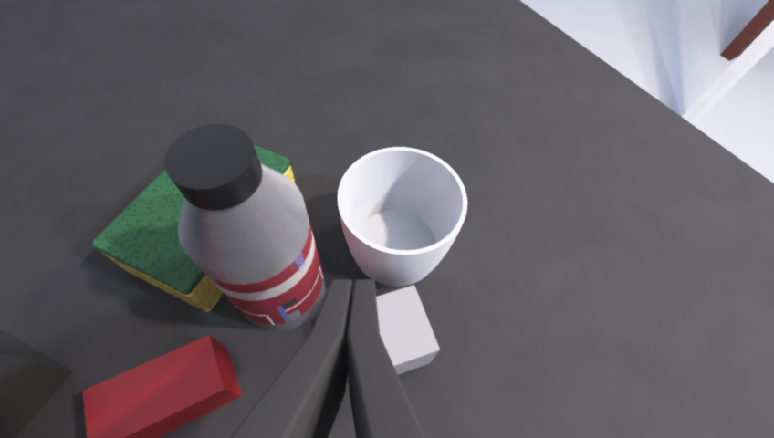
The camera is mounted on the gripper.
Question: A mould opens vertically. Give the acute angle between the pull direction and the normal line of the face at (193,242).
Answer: 61 degrees

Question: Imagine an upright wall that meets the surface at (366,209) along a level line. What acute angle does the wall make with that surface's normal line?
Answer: 81 degrees

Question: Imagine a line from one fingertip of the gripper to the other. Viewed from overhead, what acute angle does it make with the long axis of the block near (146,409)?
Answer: 27 degrees

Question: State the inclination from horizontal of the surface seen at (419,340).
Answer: 0 degrees

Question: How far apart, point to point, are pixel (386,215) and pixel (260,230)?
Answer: 0.14 m

